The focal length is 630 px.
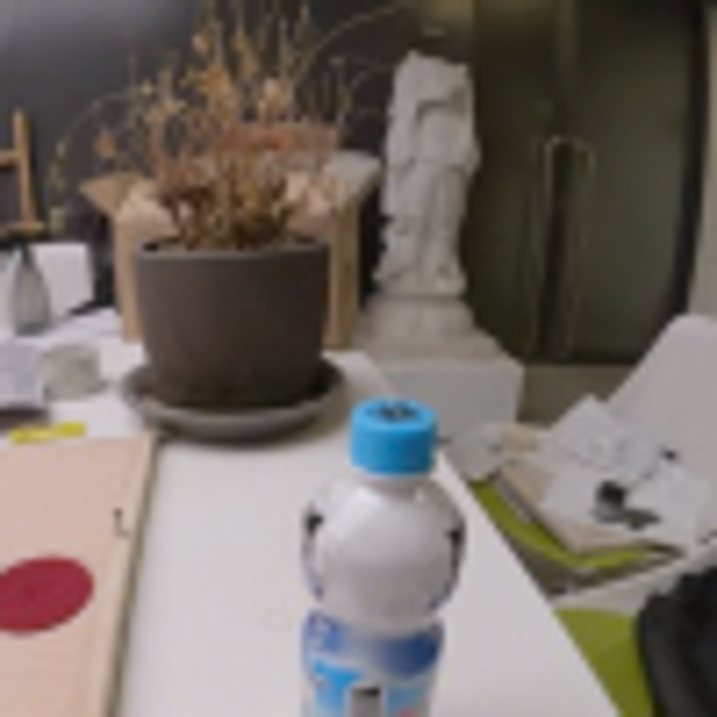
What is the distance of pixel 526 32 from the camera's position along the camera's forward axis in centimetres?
296.5

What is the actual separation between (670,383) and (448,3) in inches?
90.83

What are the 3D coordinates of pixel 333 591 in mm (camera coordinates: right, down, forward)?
(-9, 85, 219)

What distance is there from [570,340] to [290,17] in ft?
7.692

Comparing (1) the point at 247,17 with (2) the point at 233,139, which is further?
(1) the point at 247,17

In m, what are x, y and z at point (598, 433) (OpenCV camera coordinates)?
(0.545, 0.147, 1.347)

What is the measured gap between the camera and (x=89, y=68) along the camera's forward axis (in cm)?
229.7

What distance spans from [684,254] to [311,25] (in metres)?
2.658

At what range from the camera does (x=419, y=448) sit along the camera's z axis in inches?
8.57

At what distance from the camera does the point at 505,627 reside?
0.400 meters

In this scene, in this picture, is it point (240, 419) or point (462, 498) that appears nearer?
point (462, 498)

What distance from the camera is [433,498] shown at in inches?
9.14

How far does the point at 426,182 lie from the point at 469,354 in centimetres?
74.6

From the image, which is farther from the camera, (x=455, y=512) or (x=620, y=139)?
(x=620, y=139)

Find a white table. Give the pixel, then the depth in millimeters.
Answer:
[233,620], 389 millimeters

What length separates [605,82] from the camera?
317.7 cm

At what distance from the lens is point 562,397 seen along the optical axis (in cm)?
326.2

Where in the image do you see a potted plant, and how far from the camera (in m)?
[233, 240], 0.665 m

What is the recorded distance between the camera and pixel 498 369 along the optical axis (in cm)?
253.6
